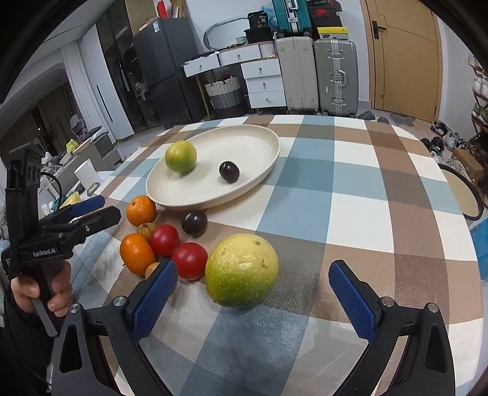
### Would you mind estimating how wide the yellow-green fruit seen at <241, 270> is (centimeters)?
That'd be about 4.5 cm.

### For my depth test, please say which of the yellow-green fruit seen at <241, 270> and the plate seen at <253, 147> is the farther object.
Looks like the plate.

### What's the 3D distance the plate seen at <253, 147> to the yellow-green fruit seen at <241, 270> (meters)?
It's about 0.219 m.

